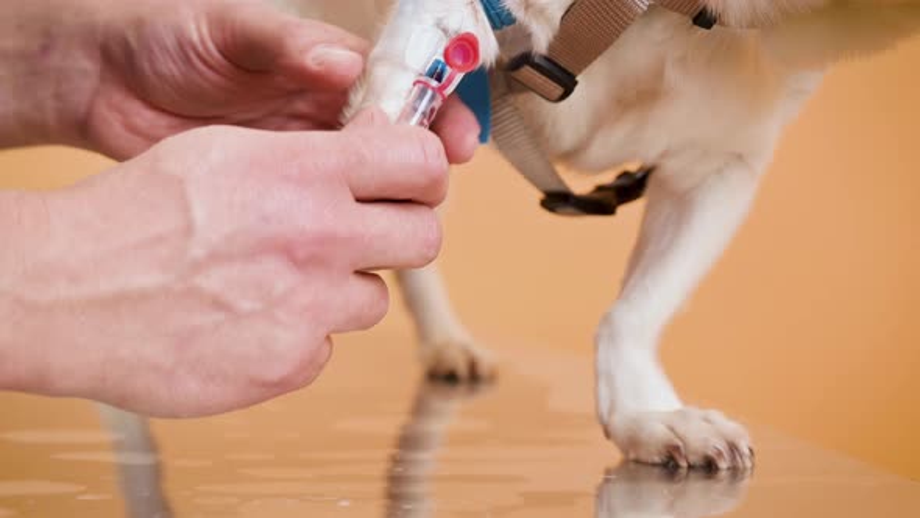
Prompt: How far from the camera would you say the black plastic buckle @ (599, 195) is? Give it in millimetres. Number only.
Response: 960

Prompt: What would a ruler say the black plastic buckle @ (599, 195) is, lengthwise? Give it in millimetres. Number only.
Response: 50

